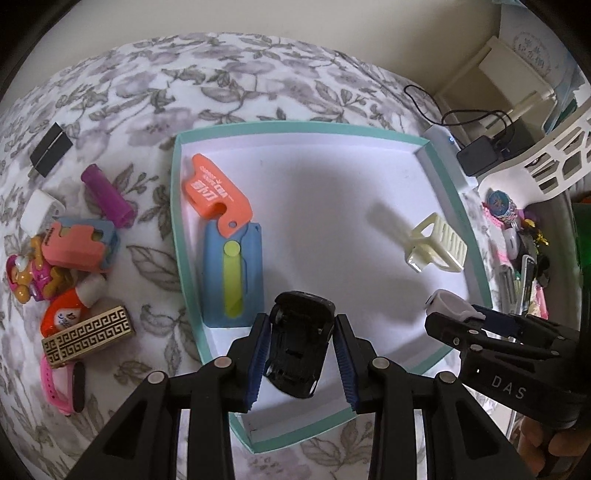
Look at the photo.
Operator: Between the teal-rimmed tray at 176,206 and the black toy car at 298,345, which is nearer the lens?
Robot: The black toy car
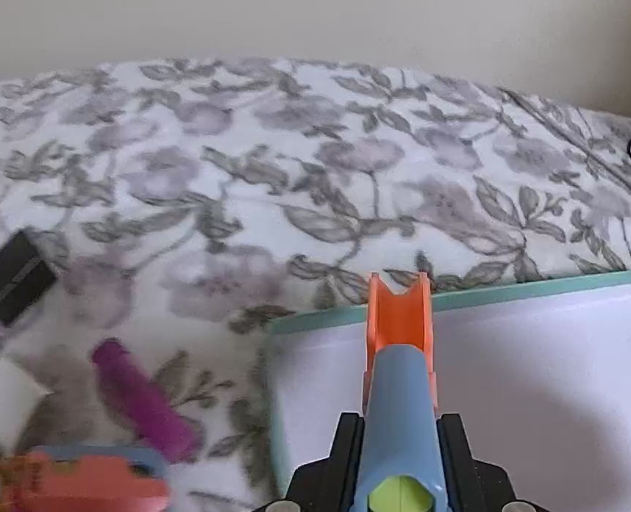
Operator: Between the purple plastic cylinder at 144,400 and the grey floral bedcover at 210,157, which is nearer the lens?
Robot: The purple plastic cylinder
